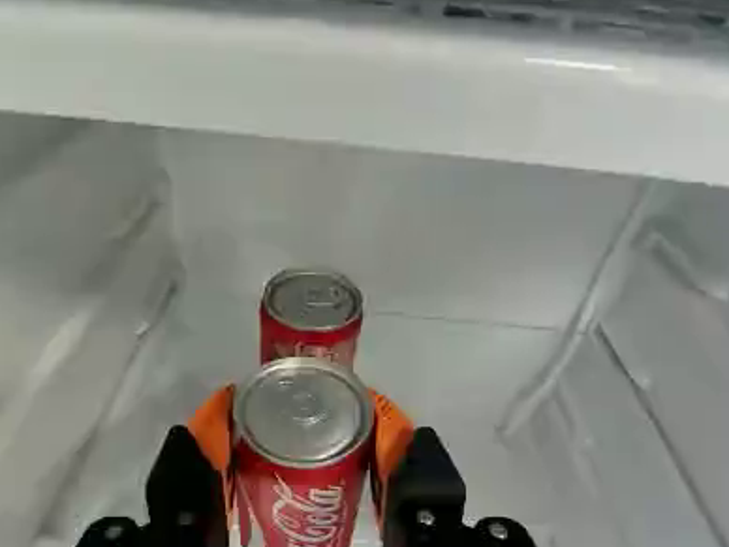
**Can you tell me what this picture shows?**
A black gripper with orange tips is around a red soda can, with a second red can just behind it, inside a white compartment that looks like a refrigerator.

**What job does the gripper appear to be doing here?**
It seems to be placing a soda can into a fridge or taking one out.

**What is the depth value of the point at <716, 506>? Reply in plain English.**
The camera is separated from the point at <716, 506> by 28.0 centimeters.

**Tell me which of the white ledge at <248, 66> and the red can at <305, 517> is more distant from the lens. Reply in plain English.**
Ranking the white ledge at <248, 66> and the red can at <305, 517> by depth, the farther comes out as the red can.

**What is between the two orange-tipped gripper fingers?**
A red Coca-Cola can

**Which is the more faraway one, the point at <77, 6> or the point at <254, 256>? Reply in plain English.**
Of the point at <77, 6> and the point at <254, 256>, the more distant from the viewpoint is the point at <254, 256>.

**Let me check the distance from the red can at <305, 517> to the point at <622, 49>. Reply in plain English.**
The straight-line distance between the red can at <305, 517> and the point at <622, 49> is 14.1 centimeters.

